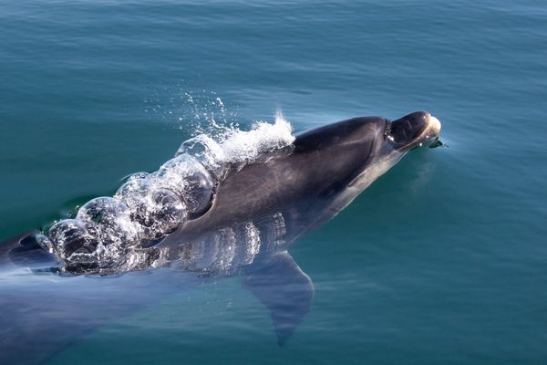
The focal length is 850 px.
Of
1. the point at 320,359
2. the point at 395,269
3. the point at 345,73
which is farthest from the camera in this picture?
the point at 345,73

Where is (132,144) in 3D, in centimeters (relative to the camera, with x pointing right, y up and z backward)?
(-312, 84, -1892)

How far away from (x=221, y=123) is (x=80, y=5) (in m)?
11.8

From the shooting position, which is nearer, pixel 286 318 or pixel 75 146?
pixel 286 318

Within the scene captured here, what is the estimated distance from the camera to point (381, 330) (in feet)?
41.1

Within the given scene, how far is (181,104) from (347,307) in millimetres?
9978

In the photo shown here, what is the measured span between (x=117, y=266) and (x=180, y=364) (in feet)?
9.15

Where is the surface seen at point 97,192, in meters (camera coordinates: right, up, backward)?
(-3.45, -0.19, -16.72)

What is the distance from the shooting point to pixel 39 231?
15070 mm

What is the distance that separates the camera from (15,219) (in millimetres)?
15672

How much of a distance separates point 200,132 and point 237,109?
189 centimetres

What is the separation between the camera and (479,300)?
13477 mm

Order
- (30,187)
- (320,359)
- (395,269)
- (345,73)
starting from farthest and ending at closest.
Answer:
(345,73) > (30,187) > (395,269) > (320,359)

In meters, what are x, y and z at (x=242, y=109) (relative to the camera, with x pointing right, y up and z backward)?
(-0.78, 1.79, -21.16)

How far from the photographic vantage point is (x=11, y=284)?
42.5 ft

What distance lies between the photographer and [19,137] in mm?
19203

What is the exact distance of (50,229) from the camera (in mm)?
14398

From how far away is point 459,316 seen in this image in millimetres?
13008

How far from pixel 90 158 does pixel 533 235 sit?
30.0ft

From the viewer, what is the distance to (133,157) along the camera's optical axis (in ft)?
59.9

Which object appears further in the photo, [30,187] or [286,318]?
[30,187]

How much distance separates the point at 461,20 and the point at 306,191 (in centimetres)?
1575
